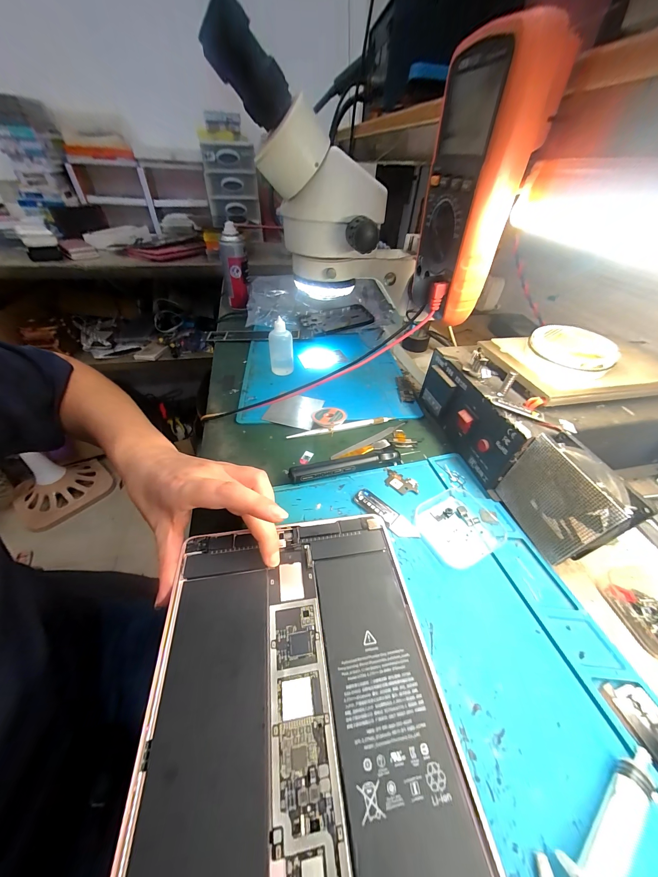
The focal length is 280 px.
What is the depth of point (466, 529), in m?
0.257
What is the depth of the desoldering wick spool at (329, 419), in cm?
36.5
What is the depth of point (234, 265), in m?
0.570
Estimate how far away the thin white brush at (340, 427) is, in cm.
35.9
